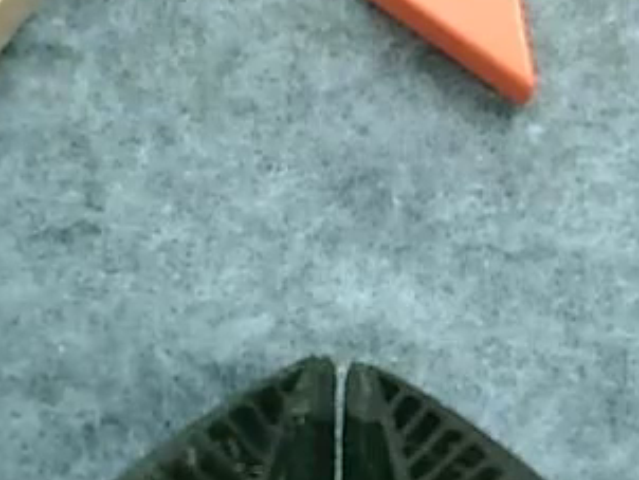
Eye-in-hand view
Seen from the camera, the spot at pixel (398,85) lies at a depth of 155 mm.
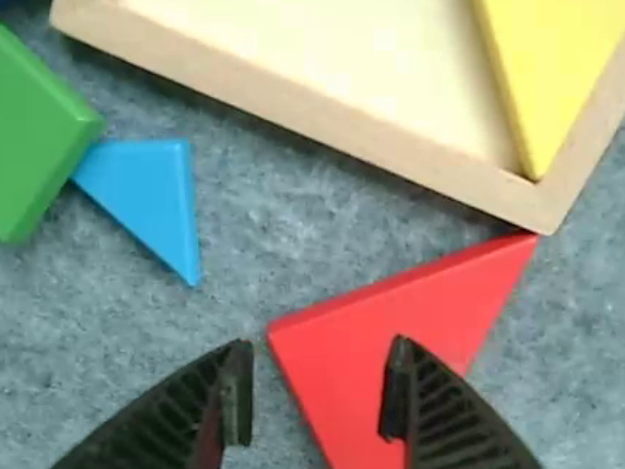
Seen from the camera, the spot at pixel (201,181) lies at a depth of 156 mm.
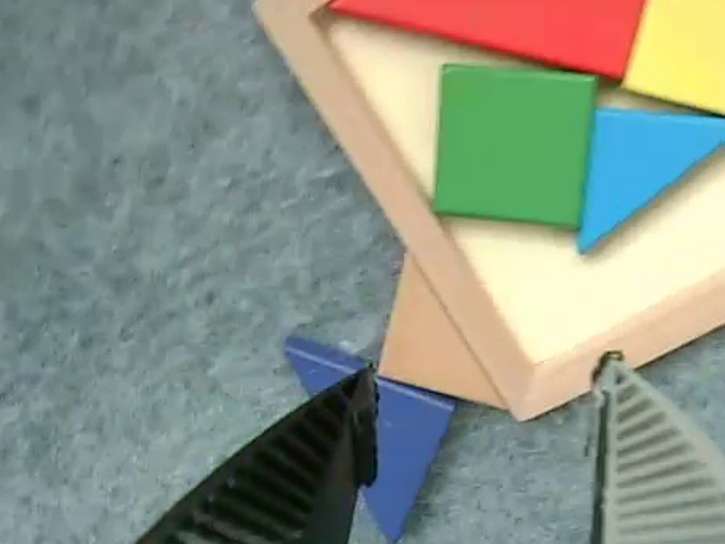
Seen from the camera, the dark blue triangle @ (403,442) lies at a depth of 187 mm.
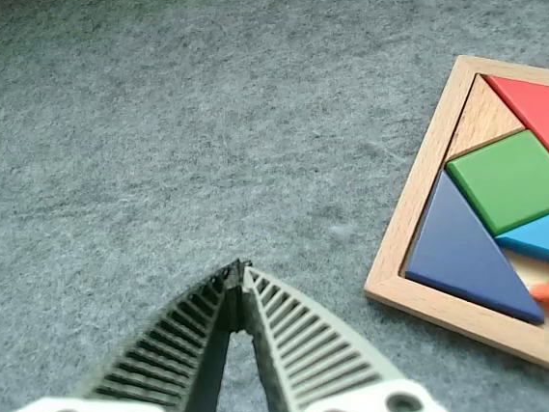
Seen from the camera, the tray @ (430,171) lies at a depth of 179 mm.
